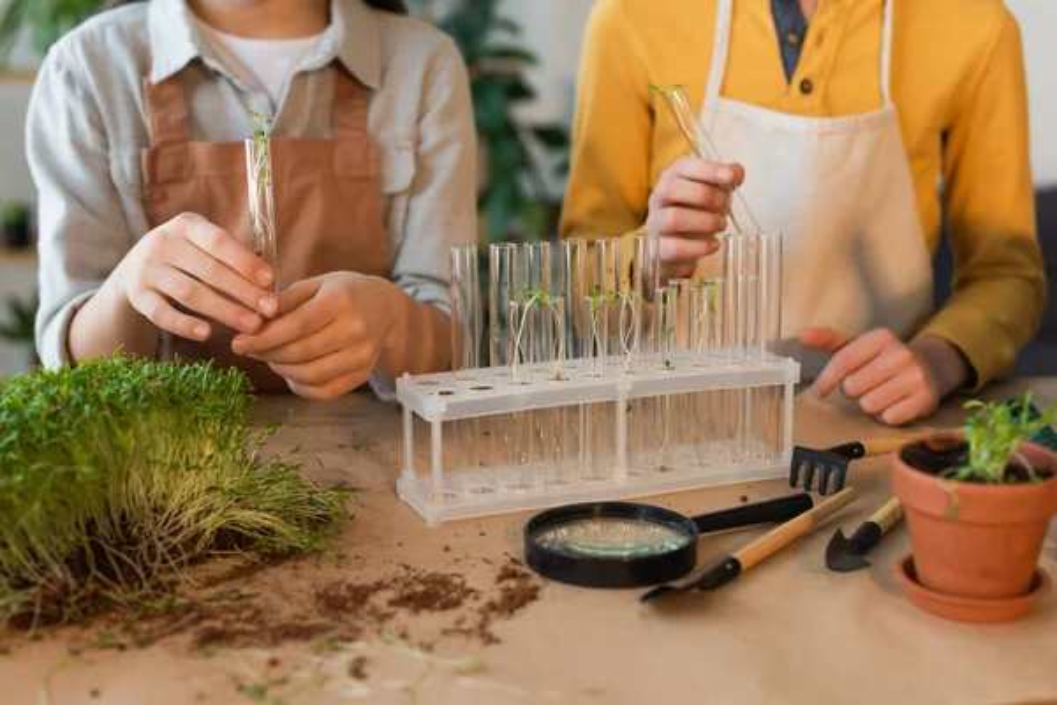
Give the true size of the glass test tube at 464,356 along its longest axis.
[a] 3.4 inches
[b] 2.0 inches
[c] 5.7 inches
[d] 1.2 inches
c
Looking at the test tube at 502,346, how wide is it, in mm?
14 millimeters.
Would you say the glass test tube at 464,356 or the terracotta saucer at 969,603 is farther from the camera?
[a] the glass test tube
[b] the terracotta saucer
a
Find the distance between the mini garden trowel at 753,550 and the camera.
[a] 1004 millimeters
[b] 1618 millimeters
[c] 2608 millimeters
a
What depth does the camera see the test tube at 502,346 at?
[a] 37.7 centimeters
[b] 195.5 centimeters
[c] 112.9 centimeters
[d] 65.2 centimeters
c
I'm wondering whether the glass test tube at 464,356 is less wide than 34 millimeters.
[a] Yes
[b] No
a
